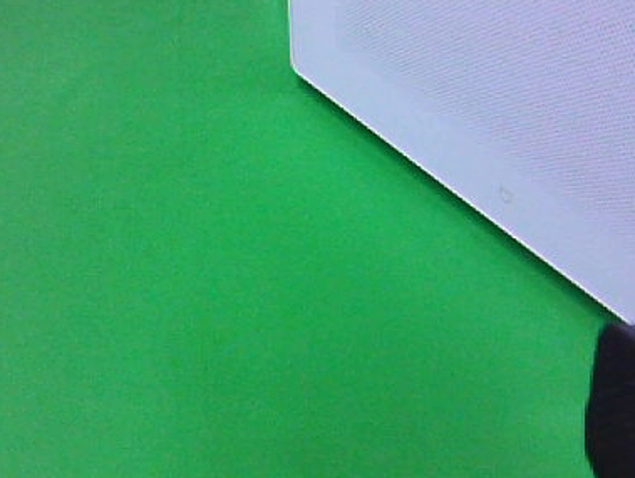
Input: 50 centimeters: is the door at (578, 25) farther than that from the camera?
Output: No.
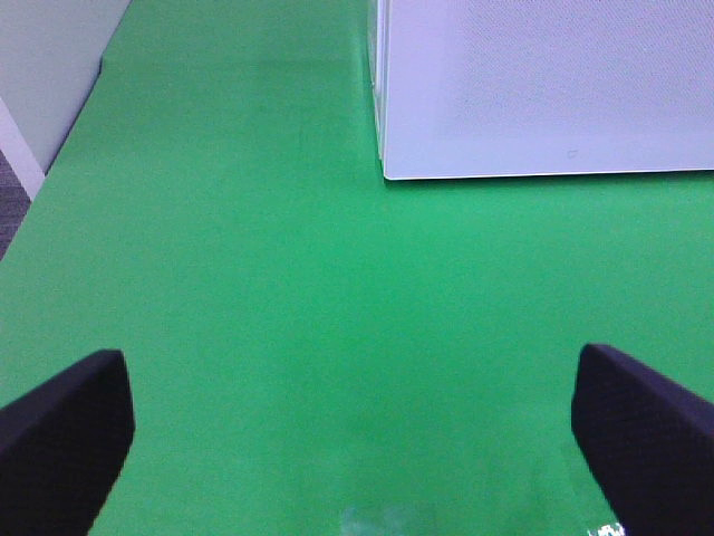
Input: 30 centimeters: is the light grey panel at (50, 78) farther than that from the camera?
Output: Yes.
